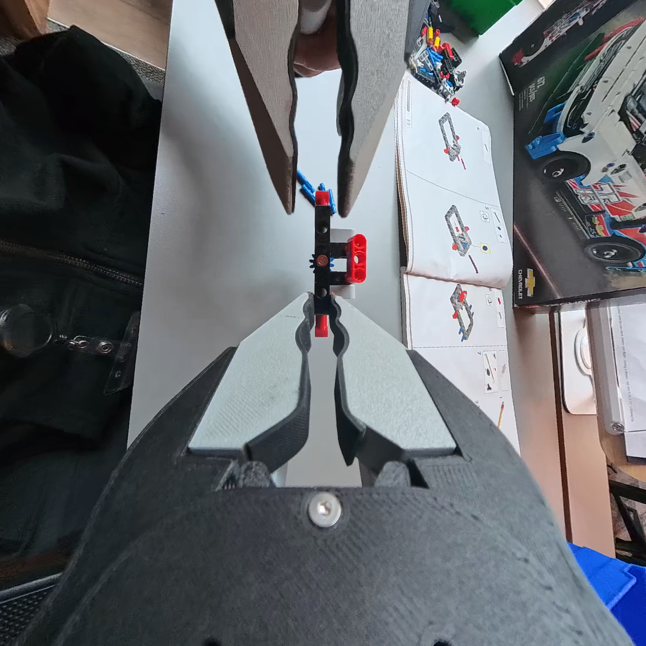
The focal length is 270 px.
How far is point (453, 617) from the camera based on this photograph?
38 millimetres

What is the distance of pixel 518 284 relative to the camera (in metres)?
0.411

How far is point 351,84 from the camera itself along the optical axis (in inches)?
4.42

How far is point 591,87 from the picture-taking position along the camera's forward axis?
373 mm

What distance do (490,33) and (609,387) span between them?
592 mm

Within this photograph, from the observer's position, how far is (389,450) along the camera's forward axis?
6.5 cm

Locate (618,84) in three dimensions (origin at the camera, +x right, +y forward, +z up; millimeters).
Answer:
(381, 350, 307)

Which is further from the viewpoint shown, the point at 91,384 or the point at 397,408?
the point at 91,384

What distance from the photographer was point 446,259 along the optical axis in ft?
1.101

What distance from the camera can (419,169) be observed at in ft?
1.106

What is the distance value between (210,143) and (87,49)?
80 mm

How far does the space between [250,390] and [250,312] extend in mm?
155

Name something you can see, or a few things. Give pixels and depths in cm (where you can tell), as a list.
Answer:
- desk [217, 175]: 22.4 cm
- red connector [355, 258]

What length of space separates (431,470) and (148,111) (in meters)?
0.296

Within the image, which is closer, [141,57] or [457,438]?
[457,438]

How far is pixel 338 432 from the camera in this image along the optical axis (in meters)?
0.084

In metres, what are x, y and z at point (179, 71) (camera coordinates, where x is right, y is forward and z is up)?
(-0.115, 0.217, 0.201)
